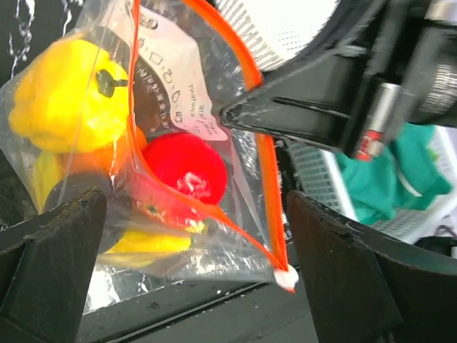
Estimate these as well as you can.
* **forward distance from the fingertips along the tool axis to the white basket seen at <318, 174>:** 8.2 inches
* **L/R of the white basket seen at <318, 174> w.r.t. gripper:** right
* **the yellow pepper seen at <71, 95> lateral offset from the fingertips:** 3.1 inches to the left
* **the yellow pepper seen at <71, 95> depth along approach from fingertips:** 3.0 inches
